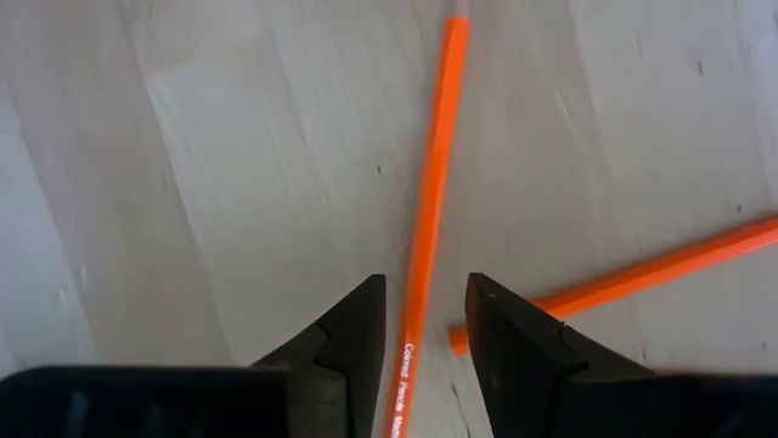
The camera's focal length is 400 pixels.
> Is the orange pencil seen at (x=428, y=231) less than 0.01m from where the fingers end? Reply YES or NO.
NO
